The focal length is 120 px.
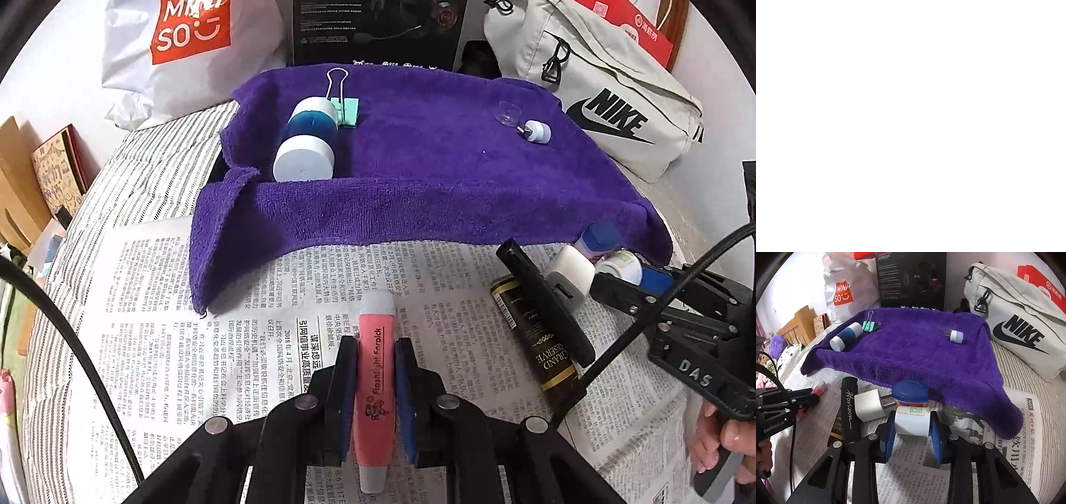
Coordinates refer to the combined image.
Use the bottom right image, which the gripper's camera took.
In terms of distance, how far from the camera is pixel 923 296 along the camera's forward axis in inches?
10.82

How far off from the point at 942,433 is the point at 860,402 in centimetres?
8.4

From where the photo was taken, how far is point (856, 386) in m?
0.136

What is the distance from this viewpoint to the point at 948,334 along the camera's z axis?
20.5 cm

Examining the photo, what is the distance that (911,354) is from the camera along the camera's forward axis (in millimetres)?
188

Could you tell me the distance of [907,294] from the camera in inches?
11.03

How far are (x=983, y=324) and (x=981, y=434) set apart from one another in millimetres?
213

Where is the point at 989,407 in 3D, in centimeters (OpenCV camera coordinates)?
(8.0, 2.4, 10.6)

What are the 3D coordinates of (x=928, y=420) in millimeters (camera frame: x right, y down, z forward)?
(13, 31, 98)

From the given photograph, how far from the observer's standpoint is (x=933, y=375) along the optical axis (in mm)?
115

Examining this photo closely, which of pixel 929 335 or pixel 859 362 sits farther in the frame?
pixel 929 335

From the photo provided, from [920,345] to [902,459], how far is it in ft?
0.584

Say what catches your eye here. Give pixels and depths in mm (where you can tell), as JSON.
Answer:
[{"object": "Nike bag", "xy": [1017, 329]}, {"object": "small white bottle", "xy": [911, 423], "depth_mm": 99}, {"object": "black tube", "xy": [848, 407], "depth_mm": 115}, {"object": "Miniso bag", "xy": [843, 291]}, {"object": "white plug adapter", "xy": [868, 405], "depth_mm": 111}, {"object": "green binder clip", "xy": [869, 326], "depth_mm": 244}]

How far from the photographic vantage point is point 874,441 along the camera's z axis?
72 millimetres

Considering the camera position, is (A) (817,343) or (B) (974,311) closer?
(B) (974,311)

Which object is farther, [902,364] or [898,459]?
[902,364]

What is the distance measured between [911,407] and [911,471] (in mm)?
64

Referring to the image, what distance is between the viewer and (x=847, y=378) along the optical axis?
0.435ft
